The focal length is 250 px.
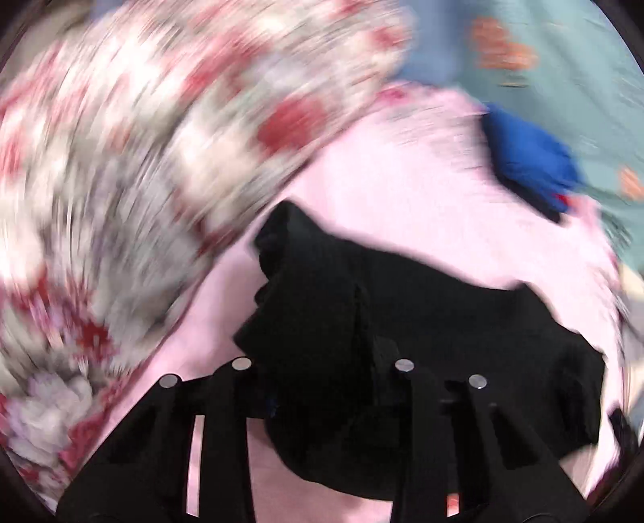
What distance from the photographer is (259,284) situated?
169 millimetres

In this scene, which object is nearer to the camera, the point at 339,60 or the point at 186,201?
the point at 186,201

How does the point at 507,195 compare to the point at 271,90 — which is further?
the point at 507,195

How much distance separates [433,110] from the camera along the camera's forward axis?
1.155 ft

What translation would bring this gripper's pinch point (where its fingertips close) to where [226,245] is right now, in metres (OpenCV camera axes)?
(-0.068, -0.043, 0.039)

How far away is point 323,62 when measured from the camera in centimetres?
18.4

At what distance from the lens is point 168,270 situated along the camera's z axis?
116 millimetres

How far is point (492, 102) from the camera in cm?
40.1

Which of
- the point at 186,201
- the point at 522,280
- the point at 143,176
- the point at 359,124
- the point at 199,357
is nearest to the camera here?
the point at 143,176

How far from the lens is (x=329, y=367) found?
0.130 metres

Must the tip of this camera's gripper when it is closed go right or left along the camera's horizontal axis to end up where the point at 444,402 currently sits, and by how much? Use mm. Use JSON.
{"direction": "right", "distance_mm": 43}

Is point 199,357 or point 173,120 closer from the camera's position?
point 173,120

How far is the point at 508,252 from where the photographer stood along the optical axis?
0.249 m

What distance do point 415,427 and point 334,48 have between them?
0.307m

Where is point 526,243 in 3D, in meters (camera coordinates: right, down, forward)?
(0.300, -0.019, 0.270)

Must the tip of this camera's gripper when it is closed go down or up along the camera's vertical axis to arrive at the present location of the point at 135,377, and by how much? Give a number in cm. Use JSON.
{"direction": "down", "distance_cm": 4.3}

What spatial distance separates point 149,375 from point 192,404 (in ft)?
0.275

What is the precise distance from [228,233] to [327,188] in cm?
11.1

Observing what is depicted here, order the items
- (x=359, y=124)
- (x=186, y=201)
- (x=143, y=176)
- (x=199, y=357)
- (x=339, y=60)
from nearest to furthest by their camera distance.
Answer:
(x=143, y=176), (x=186, y=201), (x=199, y=357), (x=339, y=60), (x=359, y=124)

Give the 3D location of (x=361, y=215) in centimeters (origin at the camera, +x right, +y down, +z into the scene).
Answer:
(3.7, -3.8, 22.5)

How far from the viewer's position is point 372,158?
267 mm

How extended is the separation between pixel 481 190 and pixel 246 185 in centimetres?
31.6

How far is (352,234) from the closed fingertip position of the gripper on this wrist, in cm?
10.1

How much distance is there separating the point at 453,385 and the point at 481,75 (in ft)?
2.121

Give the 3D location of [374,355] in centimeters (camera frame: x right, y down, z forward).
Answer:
(2.1, 4.0, 9.3)

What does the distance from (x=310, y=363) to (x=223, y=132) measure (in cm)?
14.1

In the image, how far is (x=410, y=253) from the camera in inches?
8.57
